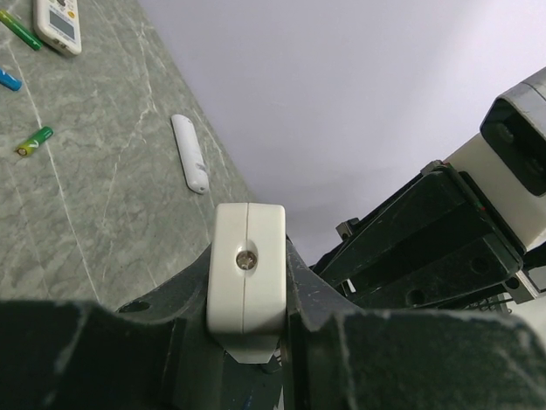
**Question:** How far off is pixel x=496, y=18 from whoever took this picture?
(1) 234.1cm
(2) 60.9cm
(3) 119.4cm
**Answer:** 2

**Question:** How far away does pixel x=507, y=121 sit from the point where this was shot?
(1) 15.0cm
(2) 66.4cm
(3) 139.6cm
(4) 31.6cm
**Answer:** 1

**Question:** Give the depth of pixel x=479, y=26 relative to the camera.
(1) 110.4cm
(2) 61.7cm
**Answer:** 2

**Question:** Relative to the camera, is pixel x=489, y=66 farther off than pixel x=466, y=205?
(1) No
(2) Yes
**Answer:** 2

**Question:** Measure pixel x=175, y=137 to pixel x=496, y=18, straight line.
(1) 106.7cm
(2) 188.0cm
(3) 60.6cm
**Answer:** 3

